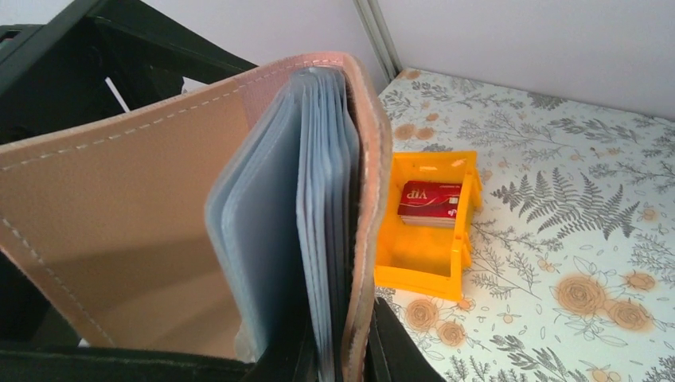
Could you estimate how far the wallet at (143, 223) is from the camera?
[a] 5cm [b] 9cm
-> b
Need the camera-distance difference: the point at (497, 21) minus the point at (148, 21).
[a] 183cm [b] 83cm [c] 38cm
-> c
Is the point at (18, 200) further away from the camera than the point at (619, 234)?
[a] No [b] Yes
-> a
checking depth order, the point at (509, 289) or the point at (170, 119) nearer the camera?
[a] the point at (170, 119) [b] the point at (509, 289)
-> a
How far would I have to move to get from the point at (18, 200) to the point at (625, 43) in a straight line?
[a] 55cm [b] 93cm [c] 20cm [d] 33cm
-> a
